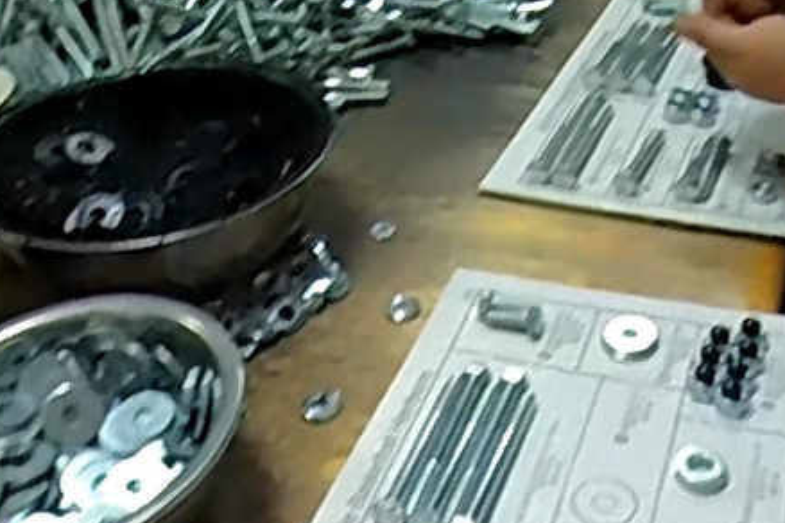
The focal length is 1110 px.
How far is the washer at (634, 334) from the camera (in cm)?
62.9
